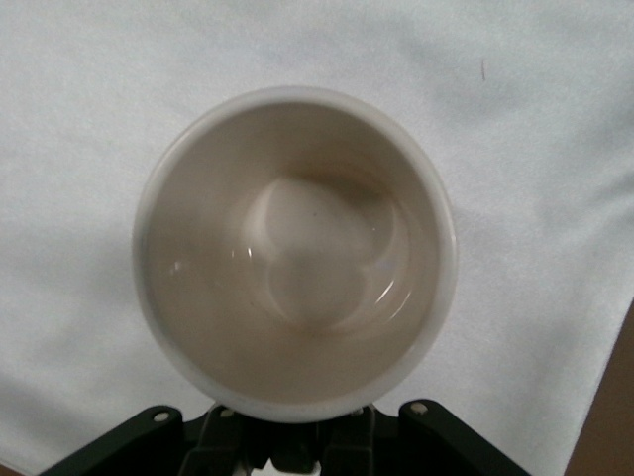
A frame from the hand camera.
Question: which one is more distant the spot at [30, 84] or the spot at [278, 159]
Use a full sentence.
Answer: When the spot at [30, 84] and the spot at [278, 159] are compared by camera distance, the farther is the spot at [30, 84].

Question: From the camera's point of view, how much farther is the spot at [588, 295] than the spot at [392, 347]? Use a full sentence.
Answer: The difference in camera distance, the spot at [588, 295] minus the spot at [392, 347], is 0.041 m.

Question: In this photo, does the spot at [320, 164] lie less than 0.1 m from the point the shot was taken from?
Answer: nope

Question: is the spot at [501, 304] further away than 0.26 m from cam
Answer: nope

